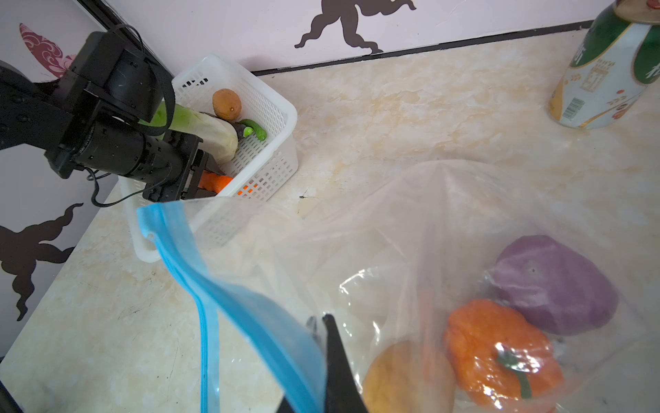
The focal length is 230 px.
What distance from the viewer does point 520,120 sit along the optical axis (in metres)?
0.302

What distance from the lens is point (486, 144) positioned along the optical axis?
304 mm

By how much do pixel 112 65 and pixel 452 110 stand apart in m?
0.417

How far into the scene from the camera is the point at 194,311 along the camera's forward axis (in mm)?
347

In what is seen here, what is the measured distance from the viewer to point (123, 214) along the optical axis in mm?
514

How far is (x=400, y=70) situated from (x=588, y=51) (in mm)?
237

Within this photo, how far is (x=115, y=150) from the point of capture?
24.4 centimetres

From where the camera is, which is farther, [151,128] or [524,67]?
[524,67]

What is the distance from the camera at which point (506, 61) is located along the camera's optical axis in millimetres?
348

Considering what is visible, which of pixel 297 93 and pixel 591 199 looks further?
pixel 297 93

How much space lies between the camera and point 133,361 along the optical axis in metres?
0.346

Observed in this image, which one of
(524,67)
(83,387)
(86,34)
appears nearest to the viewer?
(524,67)

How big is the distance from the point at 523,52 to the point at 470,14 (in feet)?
0.366

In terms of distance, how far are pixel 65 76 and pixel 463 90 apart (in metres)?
0.484

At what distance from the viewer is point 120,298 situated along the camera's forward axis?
410mm

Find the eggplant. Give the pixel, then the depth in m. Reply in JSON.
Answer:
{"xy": [238, 127], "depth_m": 0.452}

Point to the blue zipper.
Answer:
[228, 296]

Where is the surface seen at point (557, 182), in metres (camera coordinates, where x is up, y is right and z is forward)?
(0.013, 0.266, 0.258)

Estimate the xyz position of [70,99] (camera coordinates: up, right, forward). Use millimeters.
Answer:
(80, -225, 207)
